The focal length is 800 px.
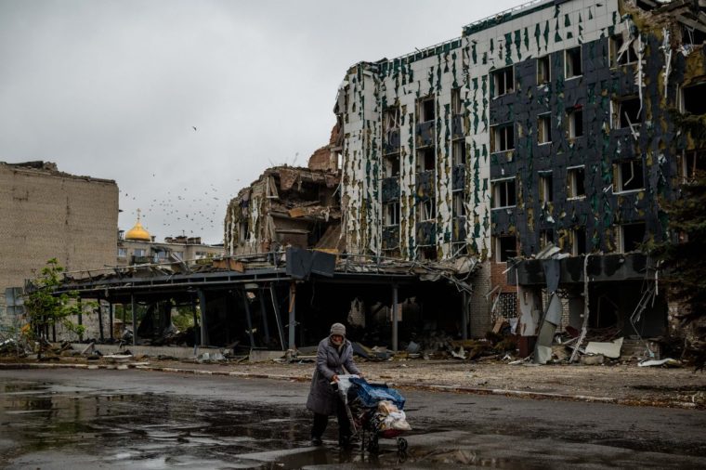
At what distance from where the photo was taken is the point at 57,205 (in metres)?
68.2

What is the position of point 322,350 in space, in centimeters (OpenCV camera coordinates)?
(-42, 161, 1116)

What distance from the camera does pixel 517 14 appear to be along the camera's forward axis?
44.2 meters

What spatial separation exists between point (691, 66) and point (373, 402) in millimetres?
31826

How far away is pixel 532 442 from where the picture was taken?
35.8 feet

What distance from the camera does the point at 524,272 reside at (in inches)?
1347

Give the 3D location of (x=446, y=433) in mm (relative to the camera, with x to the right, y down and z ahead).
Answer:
(1388, 2948, 11945)

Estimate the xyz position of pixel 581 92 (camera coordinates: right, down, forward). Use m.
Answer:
(11.61, -7.26, 40.91)

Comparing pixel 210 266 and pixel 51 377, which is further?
pixel 210 266

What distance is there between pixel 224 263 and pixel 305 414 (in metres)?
23.3

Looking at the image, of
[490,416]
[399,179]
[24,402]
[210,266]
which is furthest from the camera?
[399,179]

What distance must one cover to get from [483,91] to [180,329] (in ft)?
116

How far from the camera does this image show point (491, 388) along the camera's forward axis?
20.0 m

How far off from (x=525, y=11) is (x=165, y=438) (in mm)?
37648

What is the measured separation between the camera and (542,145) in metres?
42.5

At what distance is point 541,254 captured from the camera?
3416cm

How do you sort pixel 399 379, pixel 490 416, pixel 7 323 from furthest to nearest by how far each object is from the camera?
1. pixel 7 323
2. pixel 399 379
3. pixel 490 416

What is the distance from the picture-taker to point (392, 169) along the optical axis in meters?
51.9

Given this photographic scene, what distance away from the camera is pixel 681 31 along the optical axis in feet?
122

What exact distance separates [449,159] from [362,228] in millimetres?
7621

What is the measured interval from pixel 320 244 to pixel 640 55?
84.1 ft

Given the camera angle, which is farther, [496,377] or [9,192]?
[9,192]

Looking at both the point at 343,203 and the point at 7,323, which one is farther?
the point at 7,323
